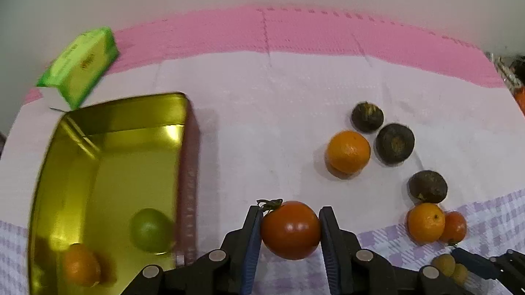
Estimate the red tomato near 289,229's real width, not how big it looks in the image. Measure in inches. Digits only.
1.1
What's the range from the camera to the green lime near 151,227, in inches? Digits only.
5.3
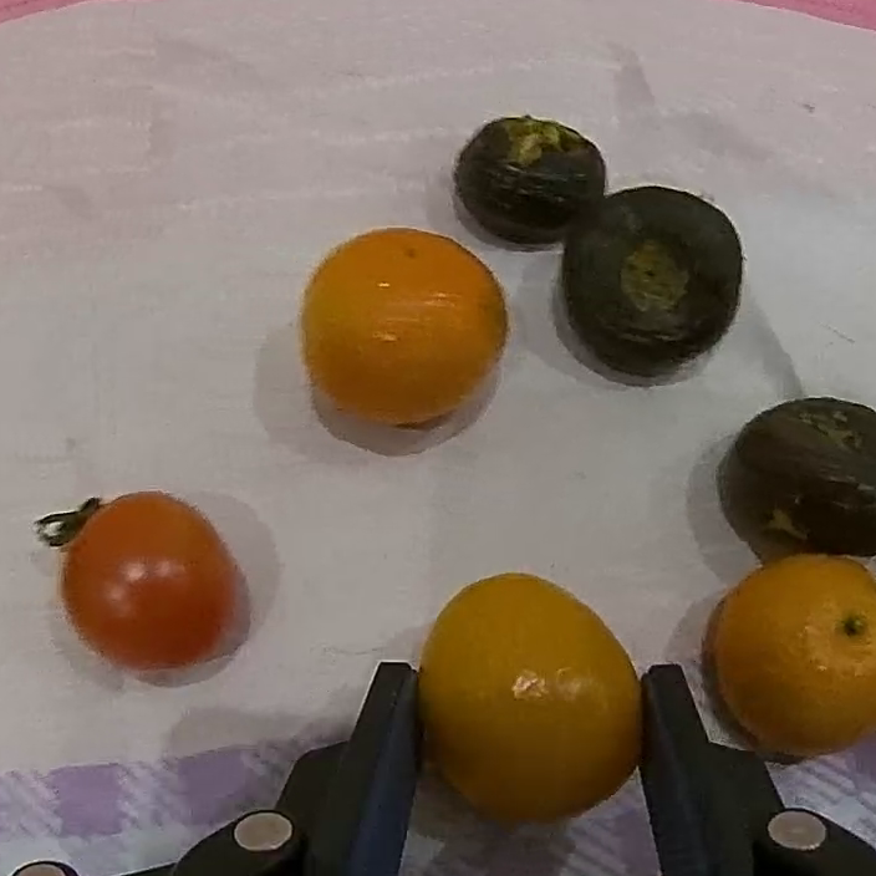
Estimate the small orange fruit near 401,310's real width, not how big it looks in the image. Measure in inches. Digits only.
1.5
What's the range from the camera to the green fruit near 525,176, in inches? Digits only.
6.6
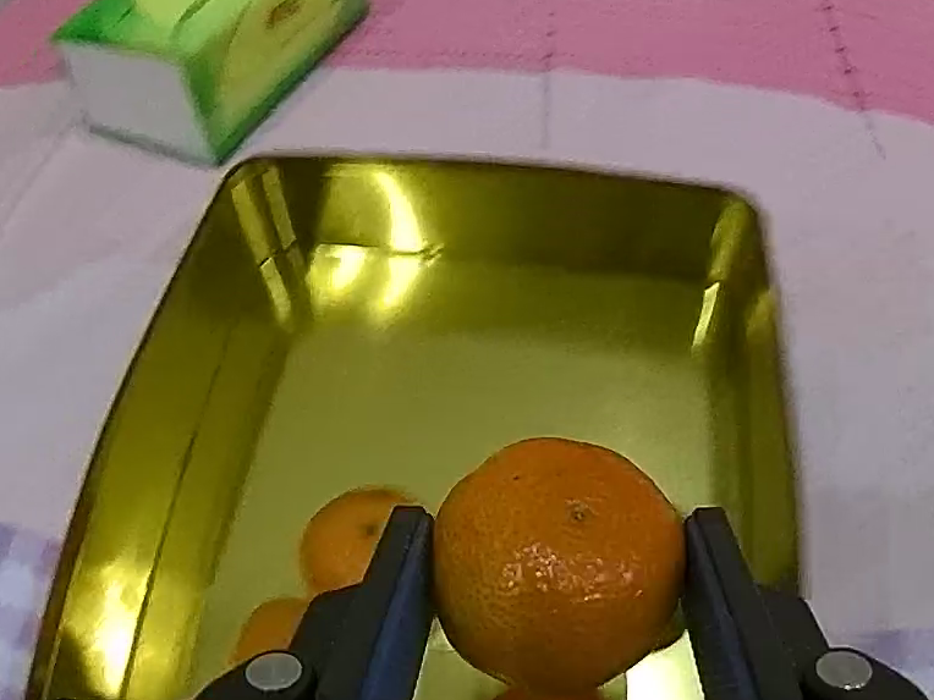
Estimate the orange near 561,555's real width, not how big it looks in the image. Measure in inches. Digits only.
1.4
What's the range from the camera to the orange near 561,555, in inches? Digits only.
3.9
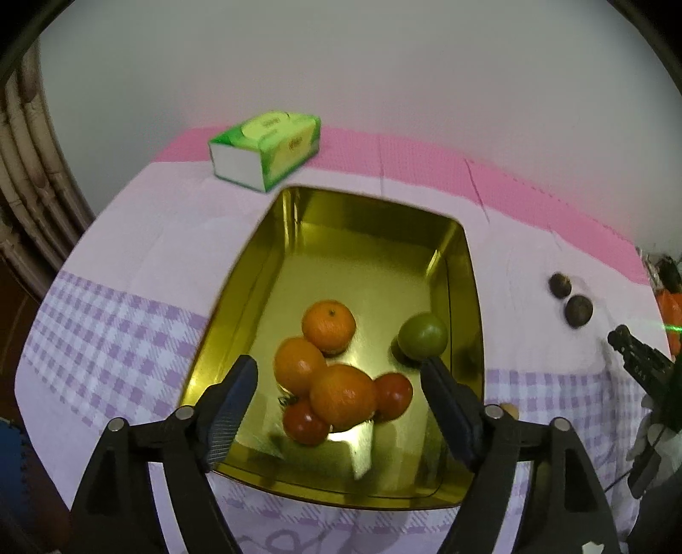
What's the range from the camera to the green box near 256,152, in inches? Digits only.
10.1
